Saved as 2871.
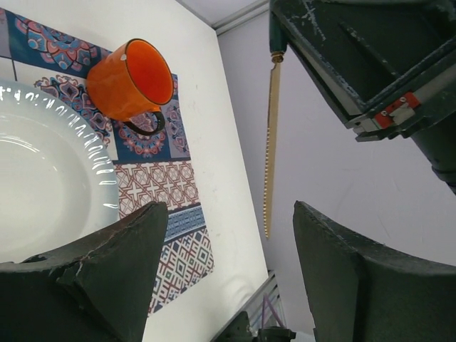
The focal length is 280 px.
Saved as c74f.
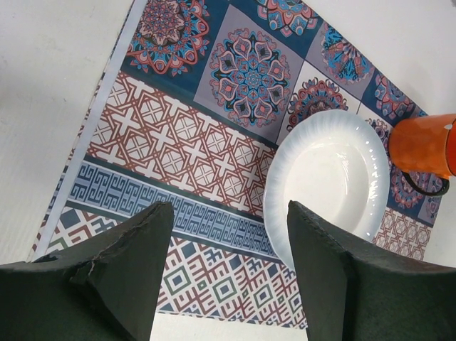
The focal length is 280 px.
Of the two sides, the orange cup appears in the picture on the right.
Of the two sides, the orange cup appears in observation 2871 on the left.
